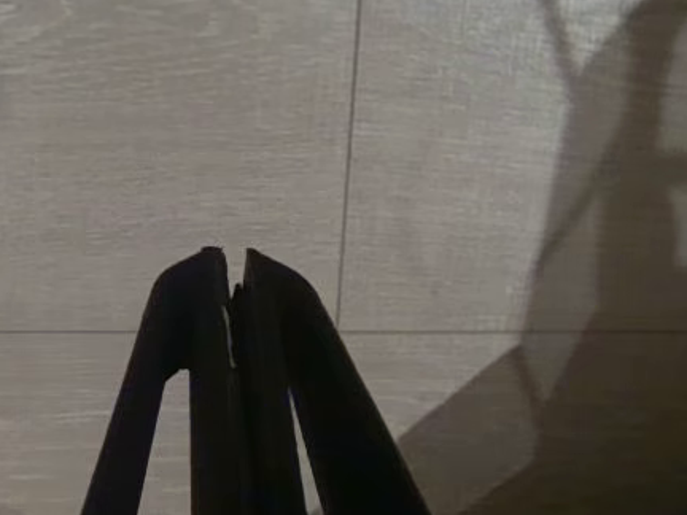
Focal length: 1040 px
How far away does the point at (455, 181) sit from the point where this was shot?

~457 mm

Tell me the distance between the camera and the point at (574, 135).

~459 mm

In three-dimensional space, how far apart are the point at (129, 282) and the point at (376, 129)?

~122 mm

